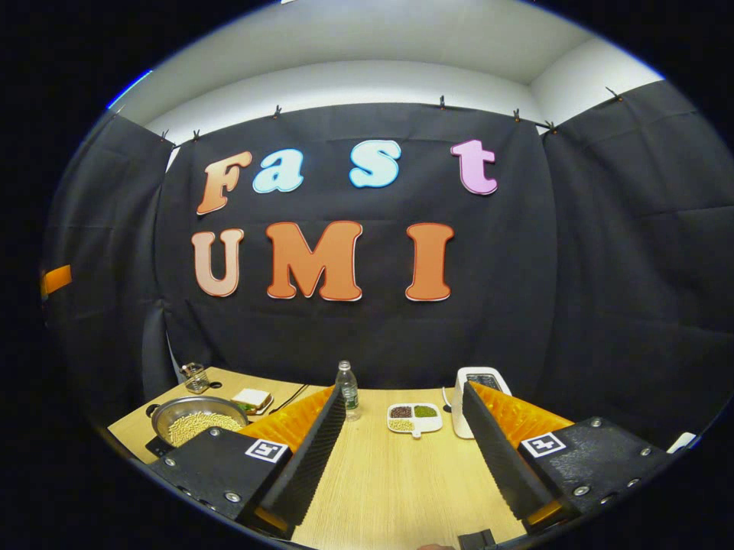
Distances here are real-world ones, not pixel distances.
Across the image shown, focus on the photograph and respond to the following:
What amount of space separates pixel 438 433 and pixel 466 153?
1.093 metres

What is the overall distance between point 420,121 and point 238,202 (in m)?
0.842

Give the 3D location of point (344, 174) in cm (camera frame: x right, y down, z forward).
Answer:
(-9.4, -42.6, 84.9)

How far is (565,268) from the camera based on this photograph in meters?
0.746

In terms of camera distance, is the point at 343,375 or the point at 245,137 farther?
the point at 245,137

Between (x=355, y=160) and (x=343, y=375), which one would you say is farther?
(x=355, y=160)

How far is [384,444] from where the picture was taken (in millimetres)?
476

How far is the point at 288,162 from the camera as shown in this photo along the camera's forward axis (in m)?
0.866

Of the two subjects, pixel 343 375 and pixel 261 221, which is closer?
pixel 343 375

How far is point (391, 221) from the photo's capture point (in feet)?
2.728

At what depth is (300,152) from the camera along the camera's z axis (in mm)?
867

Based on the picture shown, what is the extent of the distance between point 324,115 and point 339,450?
1.347 metres

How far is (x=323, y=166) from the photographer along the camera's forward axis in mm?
853

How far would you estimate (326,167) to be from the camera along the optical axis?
0.853m

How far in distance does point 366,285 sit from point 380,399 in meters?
0.444

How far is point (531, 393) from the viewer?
30.78 inches

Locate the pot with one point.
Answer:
(198, 420)

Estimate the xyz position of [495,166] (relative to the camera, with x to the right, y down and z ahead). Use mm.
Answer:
(500, -504, 797)
